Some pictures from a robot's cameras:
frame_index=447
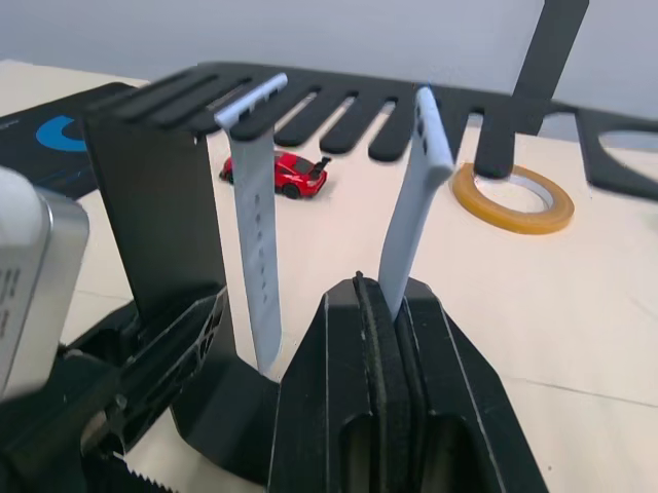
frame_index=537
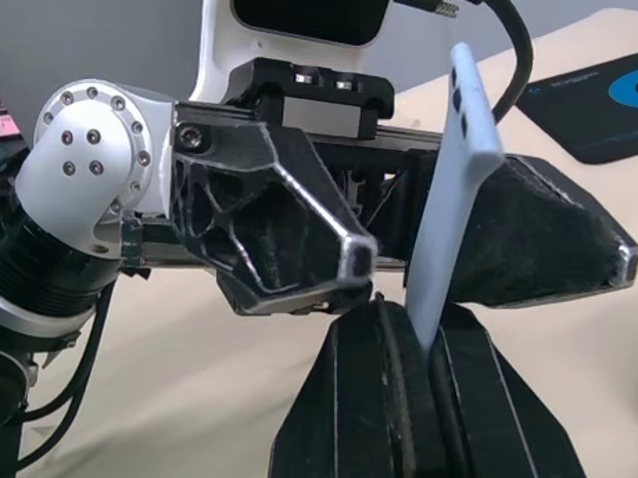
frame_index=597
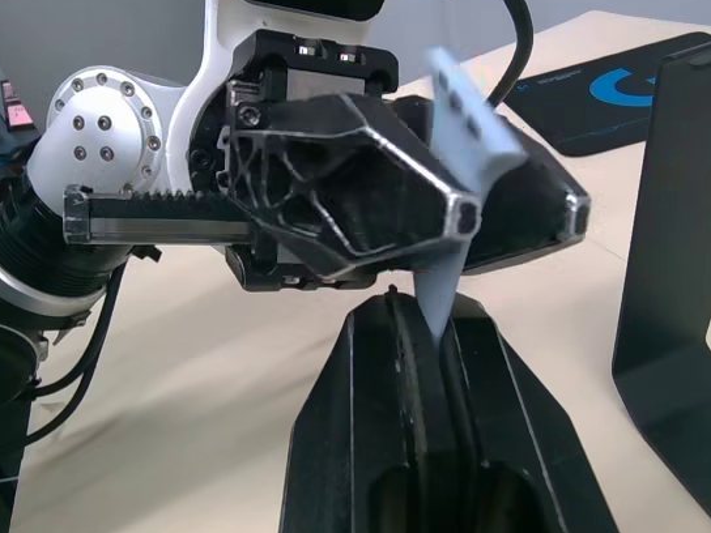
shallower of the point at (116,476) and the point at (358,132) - the point at (358,132)
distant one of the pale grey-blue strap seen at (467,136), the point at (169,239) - the point at (169,239)
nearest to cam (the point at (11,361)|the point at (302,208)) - the point at (302,208)
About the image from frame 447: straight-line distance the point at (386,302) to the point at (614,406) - 23.5 cm
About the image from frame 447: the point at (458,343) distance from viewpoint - 6.7 cm
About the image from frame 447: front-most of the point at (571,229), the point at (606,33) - the point at (571,229)
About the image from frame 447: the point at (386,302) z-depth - 7.4 cm
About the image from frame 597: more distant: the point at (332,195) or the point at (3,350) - the point at (3,350)
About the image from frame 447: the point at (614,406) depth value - 23.1 cm
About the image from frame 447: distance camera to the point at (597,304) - 29.5 cm
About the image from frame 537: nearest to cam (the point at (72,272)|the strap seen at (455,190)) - the strap seen at (455,190)
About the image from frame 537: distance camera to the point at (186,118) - 11.4 cm
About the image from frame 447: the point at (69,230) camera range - 7.0 cm
